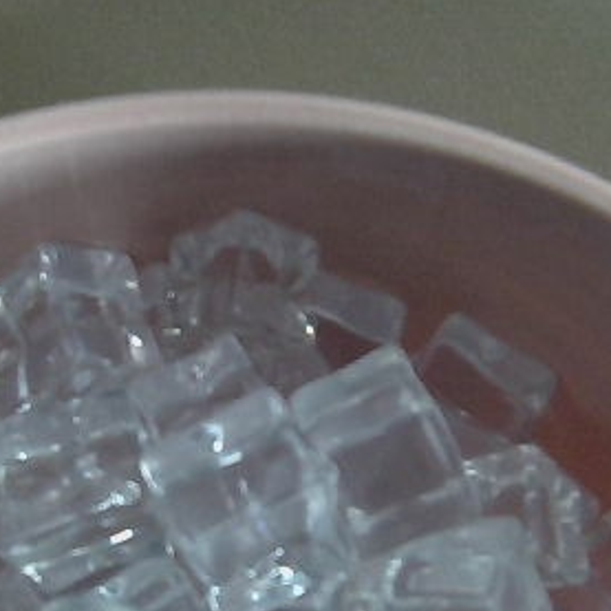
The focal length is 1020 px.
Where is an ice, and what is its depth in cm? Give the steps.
Position in the image: (371, 417)
Edge pixels: (345, 368), (422, 531)
Size in pixels = sqrt((422 - 345)^2 + (531 - 368)^2) = 180 px
Physical size ≈ 2.8 cm
Depth = focal length * physical size / size in pixels = 1020 * 2.8 / 180 = 15.9 cm
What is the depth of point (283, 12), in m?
0.204
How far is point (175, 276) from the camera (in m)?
0.162
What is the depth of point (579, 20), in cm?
20.7
